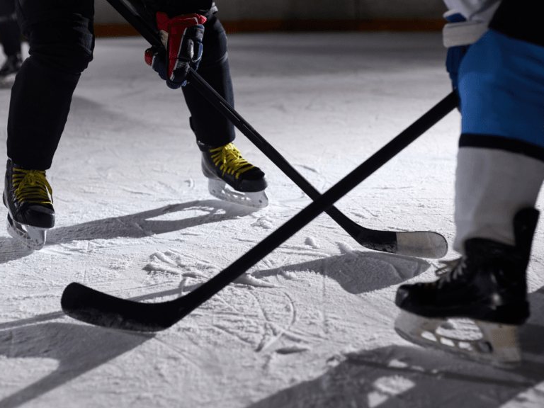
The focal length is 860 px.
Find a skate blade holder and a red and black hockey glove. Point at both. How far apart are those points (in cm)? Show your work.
Skate blade holder: at (469, 338), depth ≈ 187.5 cm
Red and black hockey glove: at (178, 47), depth ≈ 251.9 cm
Gap across the image ≈ 103.8 cm
Depth gap = 251.9 - 187.5 = 64.4 cm
Distance = sqrt(gap across the image^2 + depth gap^2) = sqrt(103.8^2 + 64.4^2) = 122.2 cm
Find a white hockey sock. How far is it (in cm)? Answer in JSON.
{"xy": [494, 193], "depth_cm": 171.5}
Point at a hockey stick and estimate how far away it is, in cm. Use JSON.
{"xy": [190, 301], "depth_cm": 192.5}
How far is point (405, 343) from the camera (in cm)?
186.6
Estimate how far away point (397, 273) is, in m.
2.269
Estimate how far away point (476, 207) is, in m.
1.726
